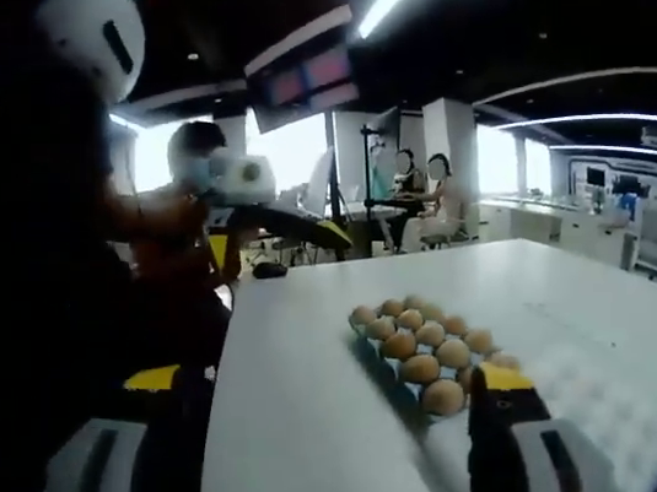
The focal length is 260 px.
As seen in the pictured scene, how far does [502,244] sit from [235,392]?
105.3cm

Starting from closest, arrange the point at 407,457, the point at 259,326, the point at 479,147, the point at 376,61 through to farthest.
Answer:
the point at 407,457 → the point at 259,326 → the point at 376,61 → the point at 479,147

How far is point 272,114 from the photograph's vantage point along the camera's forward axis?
0.954 metres

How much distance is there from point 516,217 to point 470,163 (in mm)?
1684

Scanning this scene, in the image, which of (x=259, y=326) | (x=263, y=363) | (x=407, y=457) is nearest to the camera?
(x=407, y=457)

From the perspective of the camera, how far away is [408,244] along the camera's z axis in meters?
2.372

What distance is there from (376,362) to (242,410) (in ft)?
0.594

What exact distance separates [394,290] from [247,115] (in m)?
4.416

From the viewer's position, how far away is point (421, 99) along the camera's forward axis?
3808mm

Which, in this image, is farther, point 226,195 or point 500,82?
point 500,82

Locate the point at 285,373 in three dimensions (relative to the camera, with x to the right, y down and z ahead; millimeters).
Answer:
(-56, 165, 303)

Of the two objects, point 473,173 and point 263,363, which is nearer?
point 263,363

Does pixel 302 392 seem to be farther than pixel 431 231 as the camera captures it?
No

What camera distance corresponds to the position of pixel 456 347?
0.820ft

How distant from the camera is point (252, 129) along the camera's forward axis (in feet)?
13.116

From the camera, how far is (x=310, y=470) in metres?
0.160

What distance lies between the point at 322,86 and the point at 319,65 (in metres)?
0.078

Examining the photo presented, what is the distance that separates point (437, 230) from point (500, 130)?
386.6 cm

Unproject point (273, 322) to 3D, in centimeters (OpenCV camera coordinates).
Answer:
(-9.9, 13.7, 44.3)

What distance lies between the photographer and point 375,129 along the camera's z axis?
75.80 inches

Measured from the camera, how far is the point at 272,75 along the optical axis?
2.769 ft

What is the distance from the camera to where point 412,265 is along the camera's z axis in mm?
726

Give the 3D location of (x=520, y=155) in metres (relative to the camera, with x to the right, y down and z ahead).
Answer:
(4.147, -1.991, 4.215)
